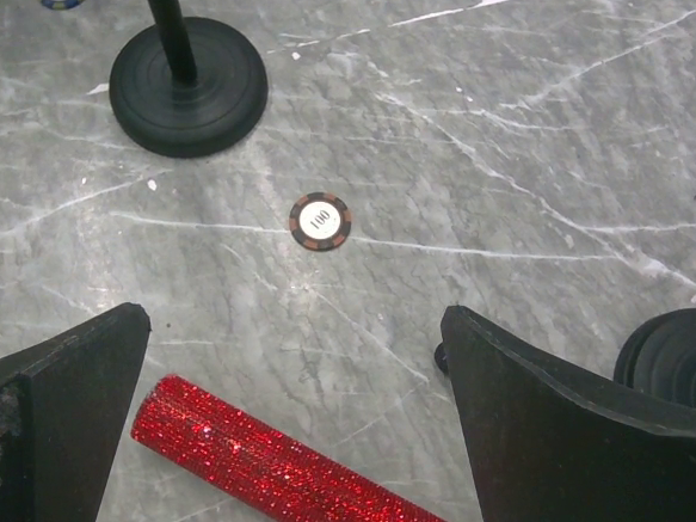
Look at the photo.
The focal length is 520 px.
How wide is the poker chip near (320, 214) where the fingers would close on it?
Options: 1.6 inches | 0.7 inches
1.6 inches

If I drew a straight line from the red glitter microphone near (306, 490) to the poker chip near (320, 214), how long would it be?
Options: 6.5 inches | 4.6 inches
6.5 inches

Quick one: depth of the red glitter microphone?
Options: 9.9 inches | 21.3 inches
9.9 inches

